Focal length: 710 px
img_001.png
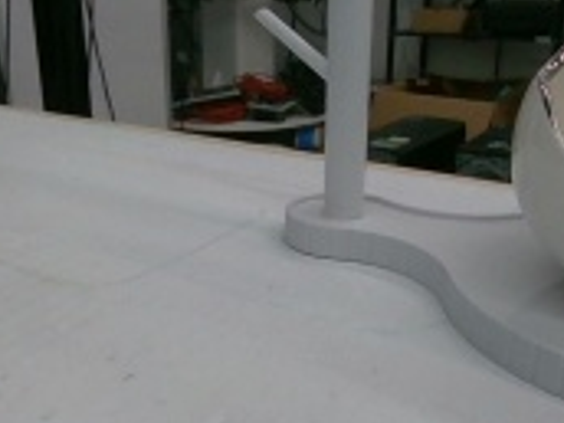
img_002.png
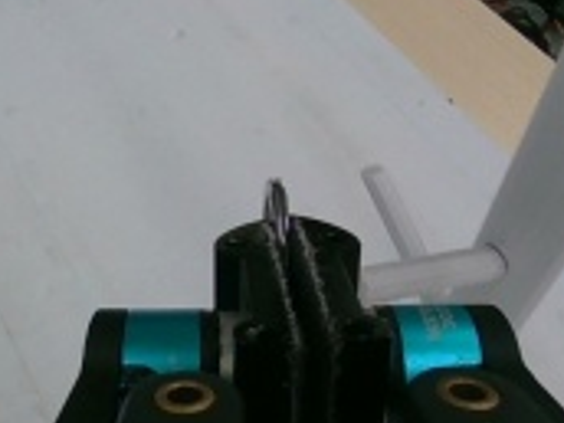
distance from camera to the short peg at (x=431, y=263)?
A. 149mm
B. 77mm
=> A
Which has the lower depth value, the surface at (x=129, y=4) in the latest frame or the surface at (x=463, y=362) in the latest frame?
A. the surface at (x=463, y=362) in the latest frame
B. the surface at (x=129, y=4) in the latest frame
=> A
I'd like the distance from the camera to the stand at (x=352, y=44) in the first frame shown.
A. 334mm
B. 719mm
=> A
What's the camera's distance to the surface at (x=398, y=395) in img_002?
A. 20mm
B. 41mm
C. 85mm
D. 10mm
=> C
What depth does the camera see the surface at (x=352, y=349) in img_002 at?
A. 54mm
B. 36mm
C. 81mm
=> C
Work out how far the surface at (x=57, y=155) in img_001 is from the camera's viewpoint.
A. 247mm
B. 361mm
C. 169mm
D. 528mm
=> D
